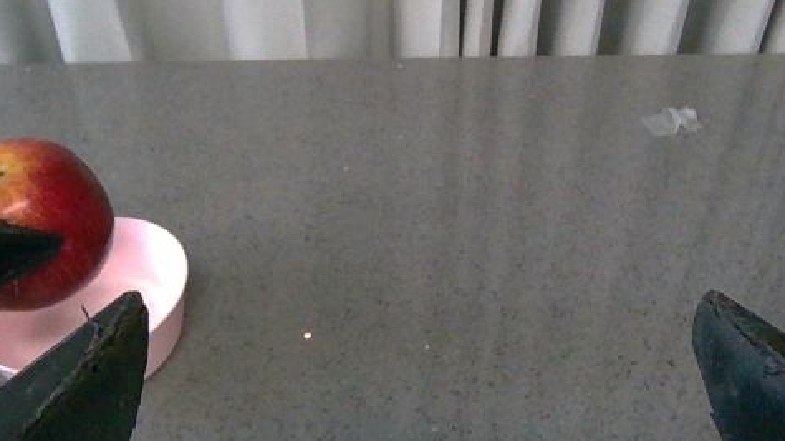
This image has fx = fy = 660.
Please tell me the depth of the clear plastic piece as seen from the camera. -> 61.1 centimetres
